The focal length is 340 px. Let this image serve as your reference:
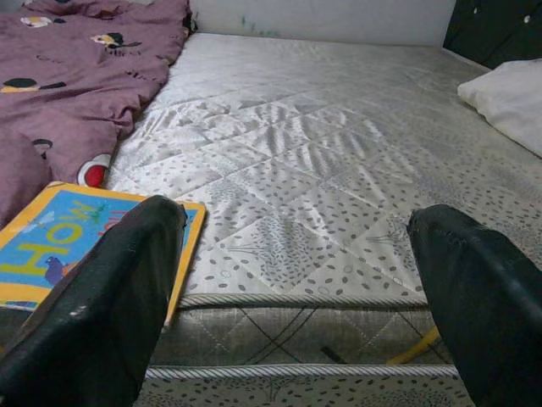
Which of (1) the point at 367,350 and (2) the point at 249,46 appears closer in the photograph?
(1) the point at 367,350

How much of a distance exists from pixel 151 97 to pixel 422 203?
22.34 inches

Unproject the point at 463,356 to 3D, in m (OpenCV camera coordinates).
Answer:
(0.042, 0.034, 0.076)

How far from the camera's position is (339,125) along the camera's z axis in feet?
2.255

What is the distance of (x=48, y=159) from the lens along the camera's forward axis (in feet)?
1.480

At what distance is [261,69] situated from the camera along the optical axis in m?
1.002

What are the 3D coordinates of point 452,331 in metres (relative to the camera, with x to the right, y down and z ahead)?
(0.042, 0.031, 0.081)

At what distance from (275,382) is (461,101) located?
86.5cm

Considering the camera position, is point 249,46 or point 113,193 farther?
point 249,46

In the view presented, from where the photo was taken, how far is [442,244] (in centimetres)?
8.4

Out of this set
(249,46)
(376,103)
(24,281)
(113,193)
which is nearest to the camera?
(24,281)

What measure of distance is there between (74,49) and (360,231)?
3.159 ft

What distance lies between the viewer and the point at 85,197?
1.333 feet

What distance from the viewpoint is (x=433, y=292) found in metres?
0.090

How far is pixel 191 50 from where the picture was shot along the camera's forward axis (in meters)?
1.149

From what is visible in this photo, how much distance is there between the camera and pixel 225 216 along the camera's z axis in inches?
16.61

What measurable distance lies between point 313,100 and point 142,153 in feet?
1.413

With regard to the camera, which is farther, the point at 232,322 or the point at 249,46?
the point at 249,46

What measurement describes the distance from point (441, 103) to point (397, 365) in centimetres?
74.1

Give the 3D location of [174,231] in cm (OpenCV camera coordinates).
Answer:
(-2.5, 0.8, 8.8)

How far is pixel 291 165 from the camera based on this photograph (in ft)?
1.763

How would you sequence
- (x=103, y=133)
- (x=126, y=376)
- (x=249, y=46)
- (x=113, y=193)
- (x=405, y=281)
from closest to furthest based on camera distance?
(x=126, y=376) → (x=405, y=281) → (x=113, y=193) → (x=103, y=133) → (x=249, y=46)

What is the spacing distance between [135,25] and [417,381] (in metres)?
1.349
